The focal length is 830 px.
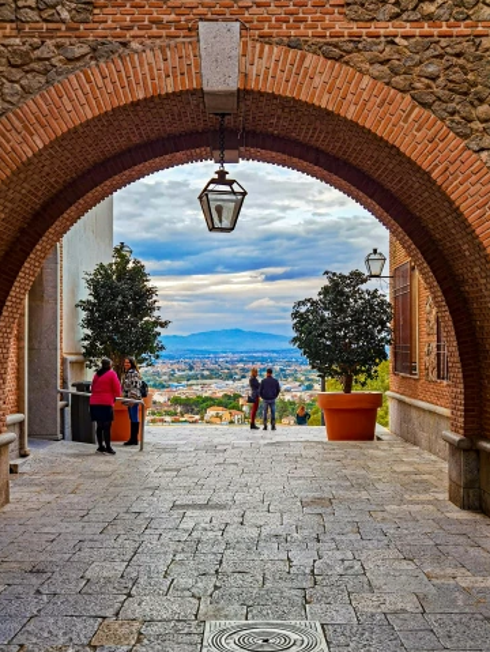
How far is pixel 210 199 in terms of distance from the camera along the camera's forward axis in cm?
801

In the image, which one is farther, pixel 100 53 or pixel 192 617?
pixel 100 53

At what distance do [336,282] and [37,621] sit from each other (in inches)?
453

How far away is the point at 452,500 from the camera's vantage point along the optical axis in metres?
8.76

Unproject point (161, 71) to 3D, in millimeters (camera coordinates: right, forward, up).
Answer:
(-696, 6945, 2117)

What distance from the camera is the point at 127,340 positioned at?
49.9 ft

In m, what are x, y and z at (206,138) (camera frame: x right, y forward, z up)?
(-0.44, 9.37, 2.11)

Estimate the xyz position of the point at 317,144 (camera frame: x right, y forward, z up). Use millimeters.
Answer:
(768, 8748, 1904)

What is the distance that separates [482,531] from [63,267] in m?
11.1

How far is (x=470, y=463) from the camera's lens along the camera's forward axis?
838 cm

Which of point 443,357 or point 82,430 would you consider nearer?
point 443,357

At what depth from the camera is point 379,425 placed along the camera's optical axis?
19.6 metres

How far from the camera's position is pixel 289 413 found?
77.2 ft

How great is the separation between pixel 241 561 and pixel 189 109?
4.19m

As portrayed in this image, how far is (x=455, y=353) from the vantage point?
8705 mm

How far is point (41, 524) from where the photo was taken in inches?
308

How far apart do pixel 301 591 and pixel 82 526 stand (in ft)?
9.37

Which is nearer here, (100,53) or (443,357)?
(100,53)

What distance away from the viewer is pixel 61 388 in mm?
15959

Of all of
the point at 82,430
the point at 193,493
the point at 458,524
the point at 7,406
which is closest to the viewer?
the point at 458,524

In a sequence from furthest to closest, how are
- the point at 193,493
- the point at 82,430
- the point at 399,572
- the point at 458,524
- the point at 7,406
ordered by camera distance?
the point at 82,430 > the point at 7,406 > the point at 193,493 > the point at 458,524 > the point at 399,572

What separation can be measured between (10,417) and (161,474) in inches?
102

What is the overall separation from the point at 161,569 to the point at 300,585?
44.0 inches
